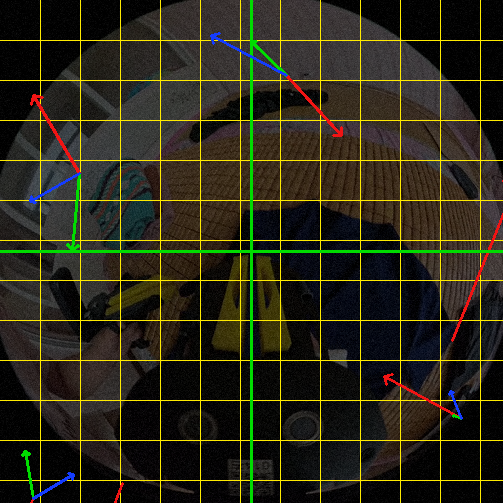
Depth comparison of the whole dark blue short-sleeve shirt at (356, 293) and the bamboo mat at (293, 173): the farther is the bamboo mat.
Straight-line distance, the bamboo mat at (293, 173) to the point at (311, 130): twenty-three centimetres.
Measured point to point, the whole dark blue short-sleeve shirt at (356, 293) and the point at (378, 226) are thirteen centimetres apart.
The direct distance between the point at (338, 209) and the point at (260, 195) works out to eighteen centimetres.
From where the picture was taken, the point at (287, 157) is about thirty-five centimetres away.
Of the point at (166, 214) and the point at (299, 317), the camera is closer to the point at (299, 317).
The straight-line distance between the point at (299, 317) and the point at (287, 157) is forty-two centimetres.
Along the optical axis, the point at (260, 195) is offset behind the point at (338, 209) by eight centimetres.
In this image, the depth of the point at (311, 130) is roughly thirty-five centimetres.
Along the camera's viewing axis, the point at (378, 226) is twenty-one centimetres out.
